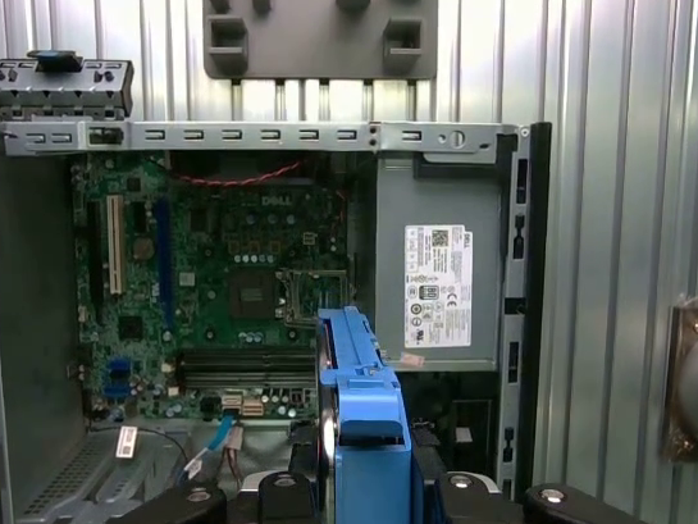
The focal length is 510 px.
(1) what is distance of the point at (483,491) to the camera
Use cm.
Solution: 10.9 centimetres
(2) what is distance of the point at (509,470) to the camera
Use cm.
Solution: 32.9 centimetres
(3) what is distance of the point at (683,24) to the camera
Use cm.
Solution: 47.1 centimetres
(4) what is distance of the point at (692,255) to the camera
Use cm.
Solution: 49.7 centimetres
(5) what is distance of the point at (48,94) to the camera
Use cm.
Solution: 31.4 centimetres
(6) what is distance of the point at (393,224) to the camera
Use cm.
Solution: 31.5 centimetres
